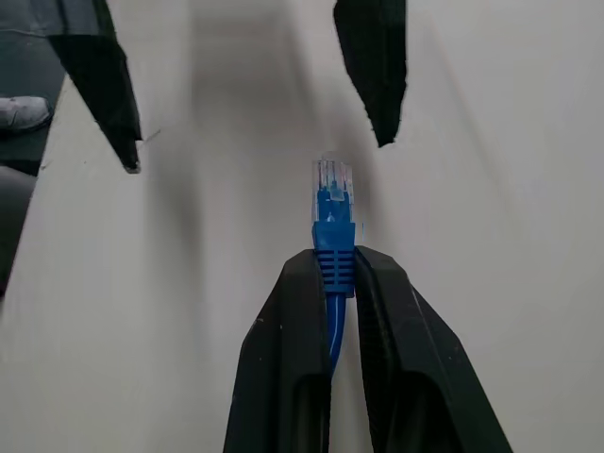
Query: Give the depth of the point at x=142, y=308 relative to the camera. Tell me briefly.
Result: 14.1 centimetres.
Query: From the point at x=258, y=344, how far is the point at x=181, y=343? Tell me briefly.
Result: Roughly 8.2 centimetres in a straight line.
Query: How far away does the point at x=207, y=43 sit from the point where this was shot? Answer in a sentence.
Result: The point at x=207, y=43 sits about 20.1 centimetres away.
